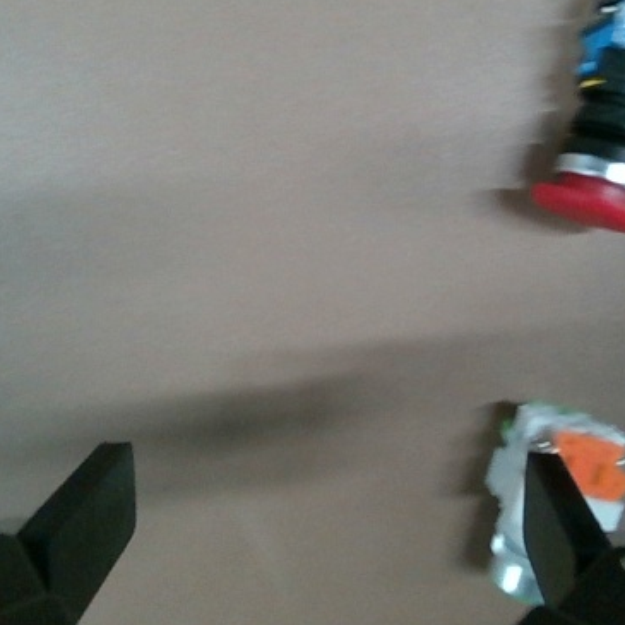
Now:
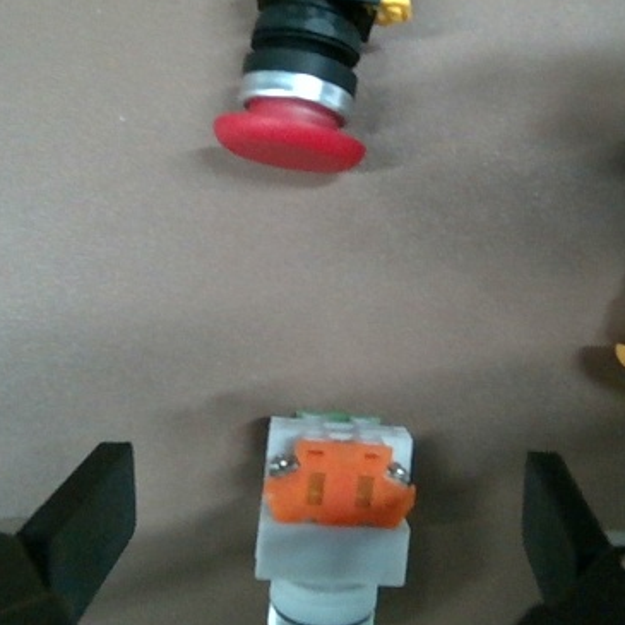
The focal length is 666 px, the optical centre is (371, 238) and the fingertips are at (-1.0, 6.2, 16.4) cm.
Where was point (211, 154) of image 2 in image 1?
[504, 195]
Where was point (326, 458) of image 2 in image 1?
[576, 446]
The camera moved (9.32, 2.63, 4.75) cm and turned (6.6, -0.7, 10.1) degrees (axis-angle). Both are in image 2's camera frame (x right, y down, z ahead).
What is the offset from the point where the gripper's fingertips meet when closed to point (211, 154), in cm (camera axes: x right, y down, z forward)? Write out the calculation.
Same point in image 1: (504, 195)
Lens distortion: small
With the camera's turn undone = (504, 195) rotated by (-6.6, 0.7, -10.1) degrees = (509, 248)
Parallax in x = 509 - 211 = 298 px
Pixels from centre = 509 - 371 = 138 px
Depth = (focal length * move right - pixels from centre * move ahead) / parallax = (666 * 9.32 - 138 * 4.75) / 298 = (6207.12 - 655.5) / 298 = 5551.62 / 298 = 18.6 cm
Right of the camera = (x - centre x) * depth / focal length = (211 - 371) * 18.6 / 666 = -4.5 cm
Down from the camera = (y - centre y) * depth / focal length = (154 - 238) * 18.6 / 666 = -2.3 cm
Offset = (right, down, depth) - fingertips = (-4.5, -2.3, 18.6) - (-1.0, 6.2, 16.4) = (-3.5, -8.5, 2.2) cm
Would the fingertips close on that exact spot? no
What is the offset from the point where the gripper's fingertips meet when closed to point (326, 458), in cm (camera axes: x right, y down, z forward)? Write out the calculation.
Same point in image 1: (576, 446)
Lens distortion: small
With the camera's turn undone = (576, 446) rotated by (-6.6, 0.7, -10.1) degrees = (635, 492)
Parallax in x = 635 - 326 = 309 px
Pixels from centre = 635 - 371 = 264 px
Depth = (focal length * move right - pixels from centre * move ahead) / parallax = (666 * 9.32 - 264 * 4.75) / 309 = (6207.12 - 1254) / 309 = 4953.12 / 309 = 16.0 cm
Right of the camera = (x - centre x) * depth / focal length = (326 - 371) * 16.0 / 666 = -1.1 cm
Down from the camera = (y - centre y) * depth / focal length = (458 - 238) * 16.0 / 666 = 5.3 cm
Offset = (right, down, depth) - fingertips = (-1.1, 5.3, 16.0) - (-1.0, 6.2, 16.4) = (-0.1, -0.9, -0.4) cm
Would the fingertips close on that exact spot? yes
